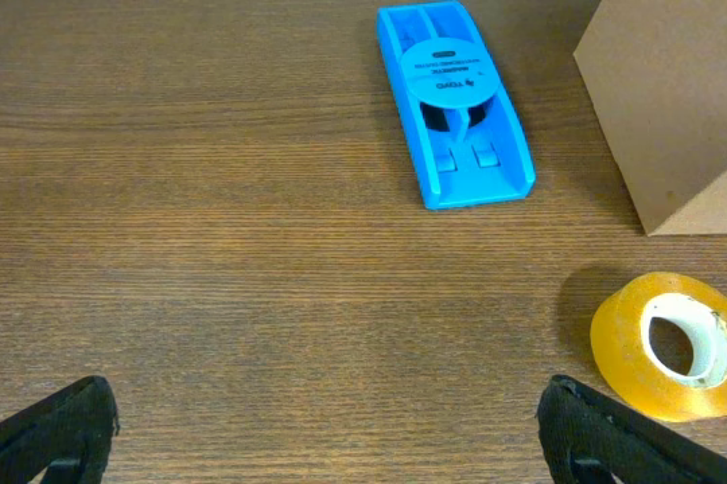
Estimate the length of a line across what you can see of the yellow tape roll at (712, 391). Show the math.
Physical span ≈ 5.8 cm
Edge pixels: (676, 274), (676, 421)
Span in pixels = 421 − 274 = 147 px
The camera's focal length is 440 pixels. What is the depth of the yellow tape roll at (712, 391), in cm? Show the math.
Depth = focal length × physical span / span in pixels = 440 × 5.8 / 147 = 17.4 cm
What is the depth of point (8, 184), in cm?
24.1
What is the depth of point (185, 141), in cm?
25.1
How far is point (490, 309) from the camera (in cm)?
19.7
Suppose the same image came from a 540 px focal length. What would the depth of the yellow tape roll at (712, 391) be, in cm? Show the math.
Depth = focal length × physical span / span in pixels = 540 × 5.8 / 147 = 21.3 cm
